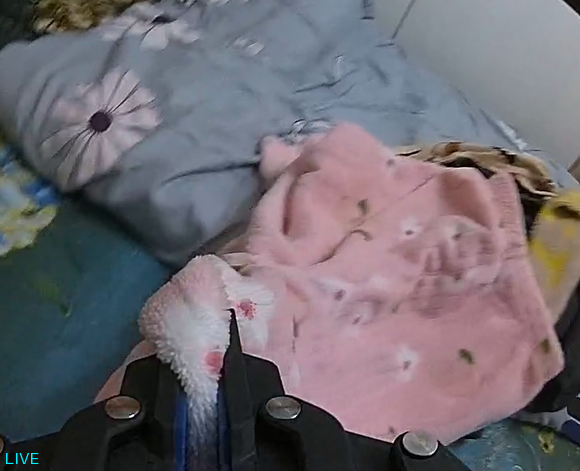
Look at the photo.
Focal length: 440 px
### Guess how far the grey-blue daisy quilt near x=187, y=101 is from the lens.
About 47.9 cm.

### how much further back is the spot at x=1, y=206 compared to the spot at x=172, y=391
About 27.9 cm.

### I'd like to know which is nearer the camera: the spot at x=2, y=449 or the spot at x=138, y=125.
The spot at x=2, y=449.

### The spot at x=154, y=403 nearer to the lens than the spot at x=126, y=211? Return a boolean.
True

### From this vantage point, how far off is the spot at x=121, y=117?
About 42.8 cm.

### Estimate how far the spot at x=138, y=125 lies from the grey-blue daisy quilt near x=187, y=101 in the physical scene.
About 7.3 cm.

